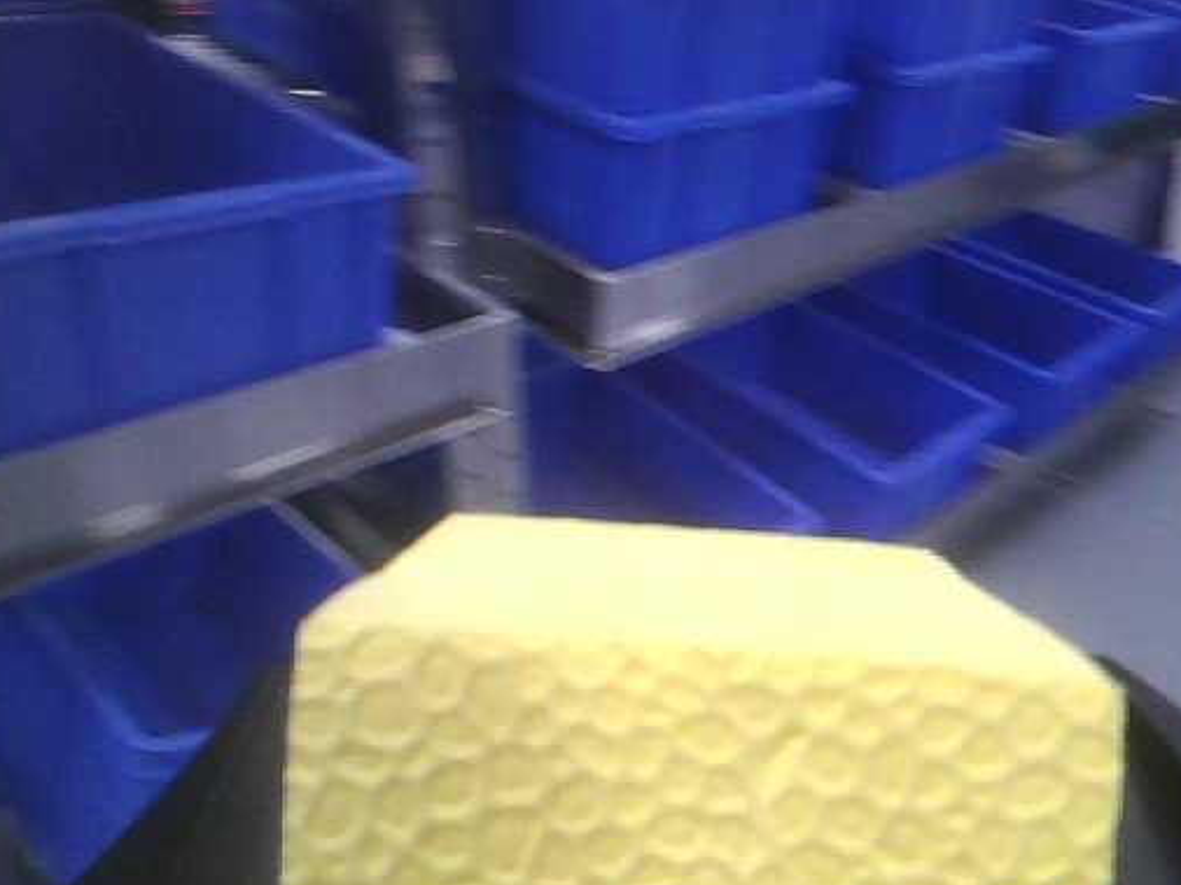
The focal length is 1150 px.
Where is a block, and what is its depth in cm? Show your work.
Location: (622, 774)
Edge pixels: (288, 770), (1119, 770)
Apparent span = 1119 − 288 = 831 px
Actual span ≈ 5.8 cm
Distance from the camera = focal length × actual span / apparent span = 1150 × 5.8 / 831 = 8.0 cm
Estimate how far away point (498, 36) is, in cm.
106.5
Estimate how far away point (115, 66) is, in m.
1.045
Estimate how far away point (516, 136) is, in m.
1.152
